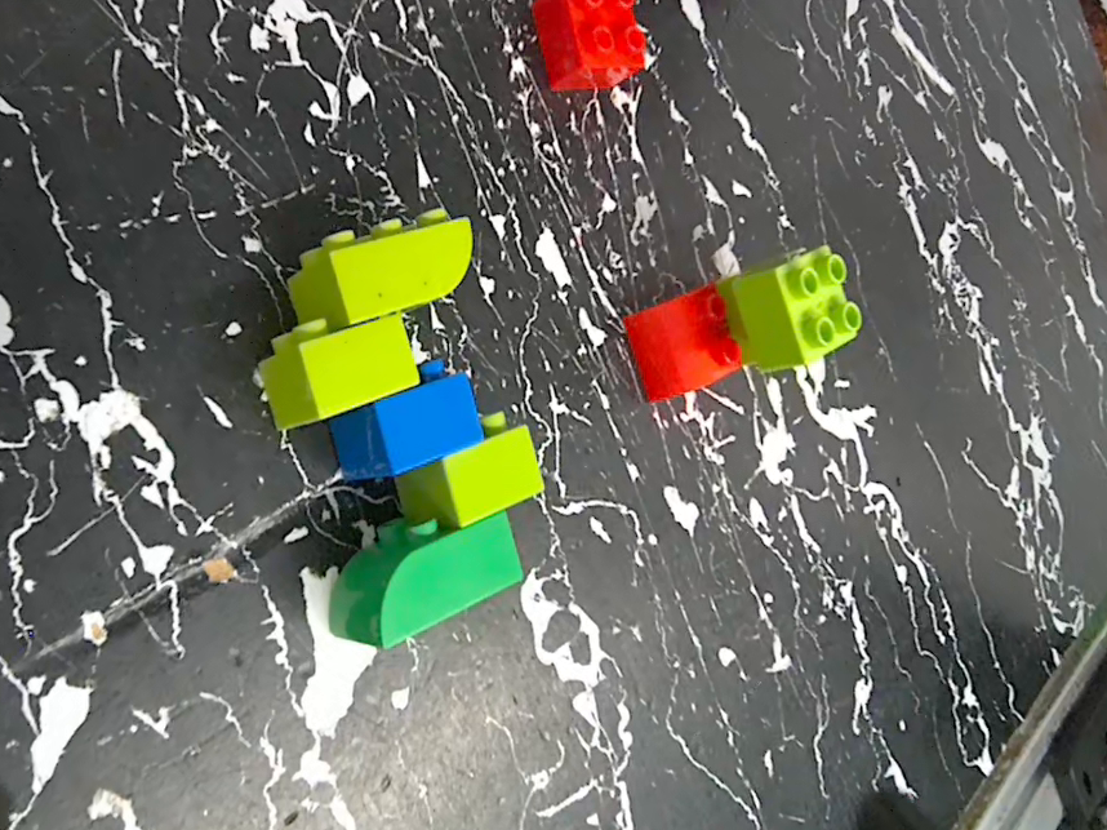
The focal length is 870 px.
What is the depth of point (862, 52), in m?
0.42
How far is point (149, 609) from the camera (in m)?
0.22
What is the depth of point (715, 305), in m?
0.31
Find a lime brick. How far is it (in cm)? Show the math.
Pixel: (381, 275)
Opposite edges: (291, 293), (471, 244)
Size in pixels = sqrt((471 - 291)**2 + (293 - 244)**2) = 187 px
True size ~ 5.2 cm
Distance = focal length * true size / size in pixels = 870 * 5.2 / 187 = 24.2 cm
